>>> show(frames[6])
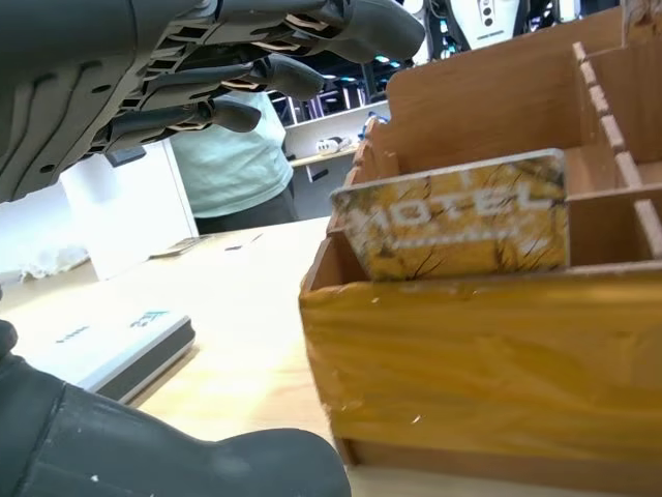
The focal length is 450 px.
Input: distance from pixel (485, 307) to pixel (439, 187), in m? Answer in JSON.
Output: {"value_m": 0.040}
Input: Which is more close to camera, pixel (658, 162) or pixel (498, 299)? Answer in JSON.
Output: {"value": "pixel (498, 299)"}
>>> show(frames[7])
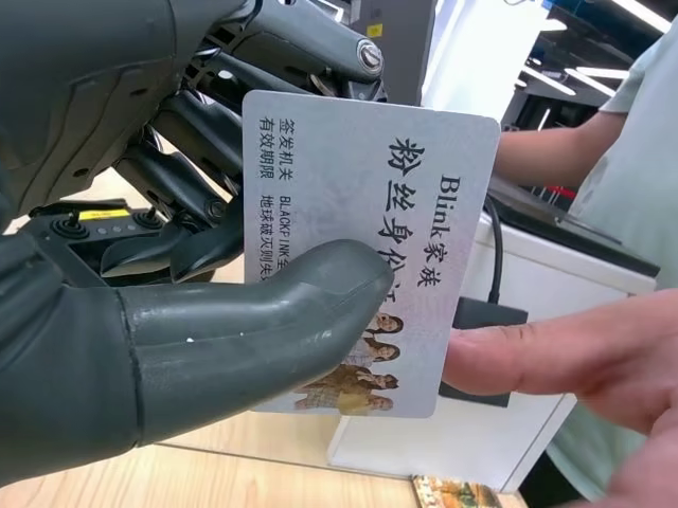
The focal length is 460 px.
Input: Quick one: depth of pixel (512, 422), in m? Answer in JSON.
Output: {"value_m": 0.441}
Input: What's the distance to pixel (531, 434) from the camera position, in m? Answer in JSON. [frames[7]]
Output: {"value_m": 0.450}
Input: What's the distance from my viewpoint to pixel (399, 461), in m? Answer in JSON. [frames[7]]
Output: {"value_m": 0.449}
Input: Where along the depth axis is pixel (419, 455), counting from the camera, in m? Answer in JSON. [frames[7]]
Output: {"value_m": 0.448}
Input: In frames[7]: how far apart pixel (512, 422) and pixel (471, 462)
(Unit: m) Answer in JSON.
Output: {"value_m": 0.062}
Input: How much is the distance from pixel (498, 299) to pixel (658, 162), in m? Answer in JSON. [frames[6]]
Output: {"value_m": 0.169}
